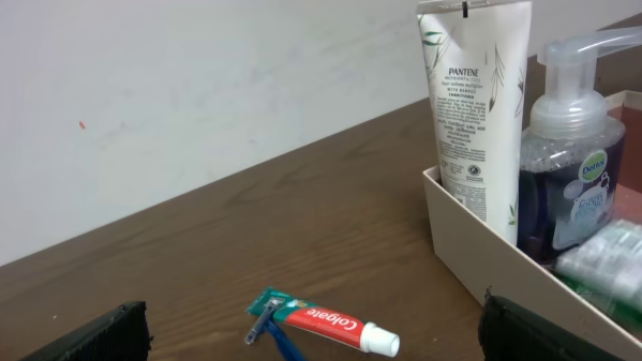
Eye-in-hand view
> Compute the lateral displacement of the toothpaste at pixel (330, 320) from the center of the fingertips.
1.9 centimeters to the right
> Robot self-check: advance 8 centimeters in gripper direction; still short of the toothpaste at pixel (330, 320)?
(A) Yes
(B) No
A
